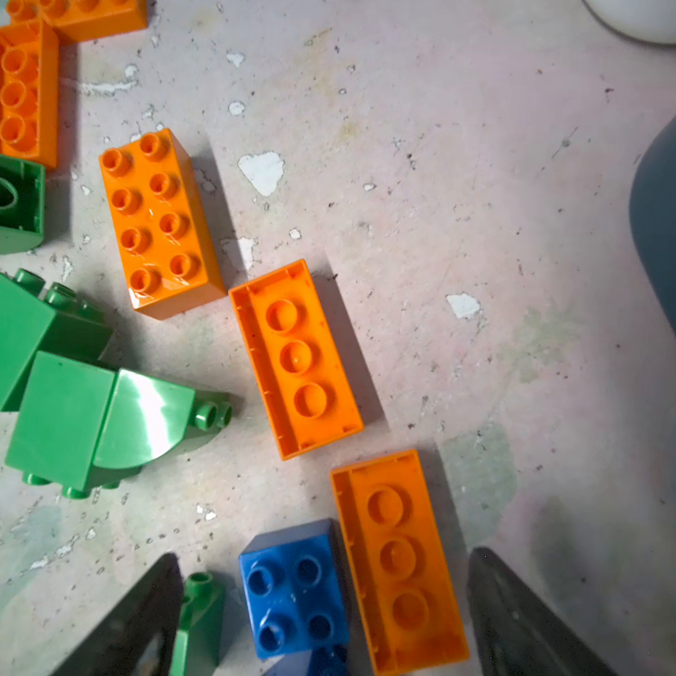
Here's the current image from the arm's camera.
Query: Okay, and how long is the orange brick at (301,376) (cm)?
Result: 6.5 cm
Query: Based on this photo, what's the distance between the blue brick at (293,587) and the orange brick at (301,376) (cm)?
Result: 6.7 cm
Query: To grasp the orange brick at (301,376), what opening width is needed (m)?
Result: 0.032 m
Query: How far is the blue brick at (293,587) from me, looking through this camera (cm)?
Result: 12.7 cm
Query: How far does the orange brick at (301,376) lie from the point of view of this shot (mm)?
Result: 146 mm
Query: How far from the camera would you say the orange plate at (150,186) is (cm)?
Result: 14.8 cm
